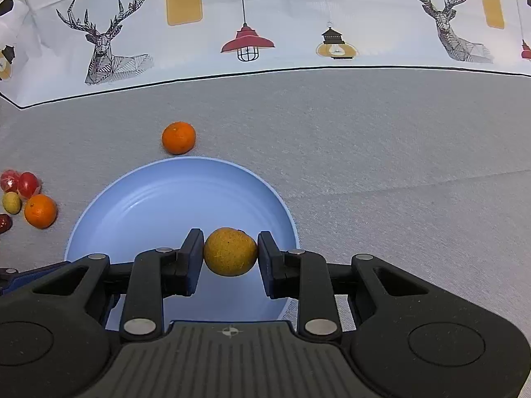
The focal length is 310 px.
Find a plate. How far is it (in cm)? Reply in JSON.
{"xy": [148, 210], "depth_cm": 28.6}
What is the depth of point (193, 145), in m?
0.338
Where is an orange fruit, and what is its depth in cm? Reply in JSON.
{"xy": [177, 137], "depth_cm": 32.8}
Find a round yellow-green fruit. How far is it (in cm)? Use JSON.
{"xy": [230, 250], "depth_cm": 12.3}
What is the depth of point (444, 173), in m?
0.271
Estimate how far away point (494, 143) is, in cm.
28.2
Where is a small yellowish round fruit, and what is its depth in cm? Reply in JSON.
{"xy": [11, 201], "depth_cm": 29.6}
